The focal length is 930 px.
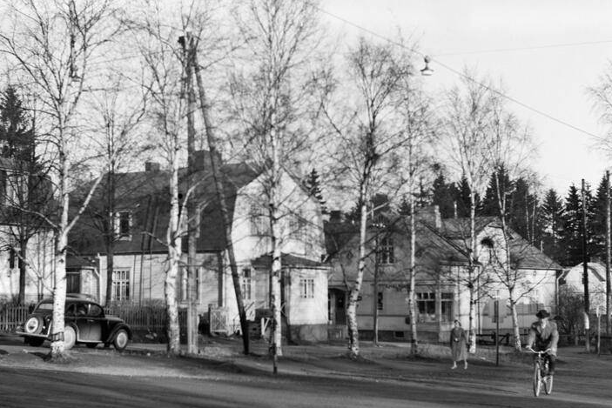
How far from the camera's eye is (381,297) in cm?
6284

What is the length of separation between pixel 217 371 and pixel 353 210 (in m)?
12.5

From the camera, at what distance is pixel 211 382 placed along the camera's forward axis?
21.7 metres

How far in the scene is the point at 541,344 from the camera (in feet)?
69.7

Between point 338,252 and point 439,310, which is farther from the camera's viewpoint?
point 439,310

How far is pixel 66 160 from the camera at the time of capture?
2361 cm

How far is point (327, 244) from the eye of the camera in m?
40.1

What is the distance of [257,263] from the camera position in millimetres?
47299

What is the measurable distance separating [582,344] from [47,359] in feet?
141

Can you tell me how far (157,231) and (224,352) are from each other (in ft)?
58.6

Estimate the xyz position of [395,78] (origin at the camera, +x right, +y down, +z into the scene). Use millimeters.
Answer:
(3149, -4411, 32998)

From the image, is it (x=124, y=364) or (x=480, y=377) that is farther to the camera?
(x=480, y=377)

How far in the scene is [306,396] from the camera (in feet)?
62.7

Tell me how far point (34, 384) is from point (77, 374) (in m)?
3.20

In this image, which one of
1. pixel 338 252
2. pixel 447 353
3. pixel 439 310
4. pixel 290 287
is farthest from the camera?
pixel 439 310

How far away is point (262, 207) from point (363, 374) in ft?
29.5

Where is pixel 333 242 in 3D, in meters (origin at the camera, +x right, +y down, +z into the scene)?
(1.09, 1.50, 36.53)

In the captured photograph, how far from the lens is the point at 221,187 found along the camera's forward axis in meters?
30.5

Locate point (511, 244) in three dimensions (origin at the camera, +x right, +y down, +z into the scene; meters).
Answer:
(10.79, 2.16, 49.43)

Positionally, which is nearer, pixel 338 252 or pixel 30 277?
pixel 338 252

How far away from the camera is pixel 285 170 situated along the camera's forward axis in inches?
1215

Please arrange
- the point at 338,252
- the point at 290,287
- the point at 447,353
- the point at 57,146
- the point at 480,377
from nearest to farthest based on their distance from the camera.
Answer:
the point at 57,146, the point at 480,377, the point at 338,252, the point at 447,353, the point at 290,287

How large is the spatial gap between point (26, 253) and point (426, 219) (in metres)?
28.3
